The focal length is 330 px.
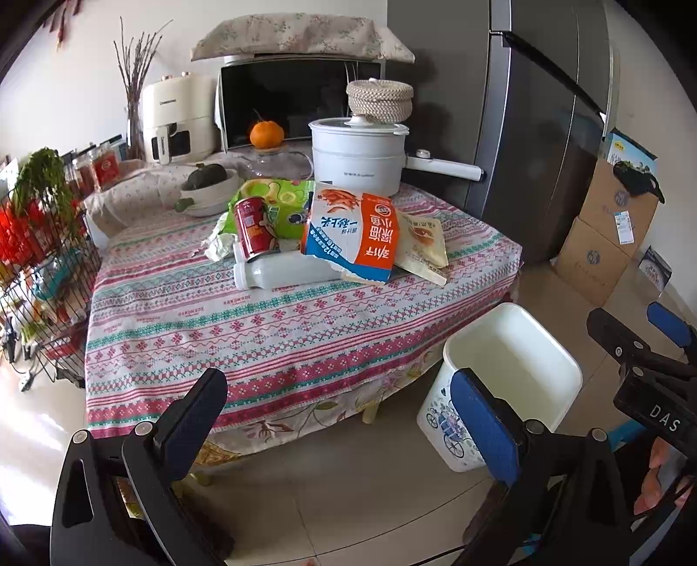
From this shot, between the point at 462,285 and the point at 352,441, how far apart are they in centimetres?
37.9

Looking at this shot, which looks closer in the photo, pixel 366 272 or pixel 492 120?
pixel 366 272

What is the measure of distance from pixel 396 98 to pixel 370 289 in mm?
461

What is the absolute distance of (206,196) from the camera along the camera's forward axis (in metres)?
0.523

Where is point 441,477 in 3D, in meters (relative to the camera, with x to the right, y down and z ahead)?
(0.211, 0.382, 0.444)

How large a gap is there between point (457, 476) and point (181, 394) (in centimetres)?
53.9

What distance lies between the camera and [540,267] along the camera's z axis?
1.013 m

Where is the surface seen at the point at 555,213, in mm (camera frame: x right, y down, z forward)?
(863, -328, 802)

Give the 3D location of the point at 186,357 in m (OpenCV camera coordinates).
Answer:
(-0.184, 0.075, 0.281)

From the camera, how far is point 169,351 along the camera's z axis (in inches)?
11.28

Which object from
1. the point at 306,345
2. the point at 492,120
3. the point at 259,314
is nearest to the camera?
the point at 306,345

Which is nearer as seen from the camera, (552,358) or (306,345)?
(306,345)

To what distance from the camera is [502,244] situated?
465 mm

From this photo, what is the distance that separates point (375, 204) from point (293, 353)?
240mm

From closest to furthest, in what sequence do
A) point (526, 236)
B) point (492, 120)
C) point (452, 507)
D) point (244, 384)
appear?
1. point (244, 384)
2. point (452, 507)
3. point (492, 120)
4. point (526, 236)

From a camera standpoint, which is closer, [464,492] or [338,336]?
[338,336]

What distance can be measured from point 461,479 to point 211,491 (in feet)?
1.719

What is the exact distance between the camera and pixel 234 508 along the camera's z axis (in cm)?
37.9

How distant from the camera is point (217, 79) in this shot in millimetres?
535

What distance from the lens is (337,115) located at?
2.164 feet

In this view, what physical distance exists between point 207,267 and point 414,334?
0.344m

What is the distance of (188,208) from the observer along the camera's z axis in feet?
1.727

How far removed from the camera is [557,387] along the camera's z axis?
0.362m
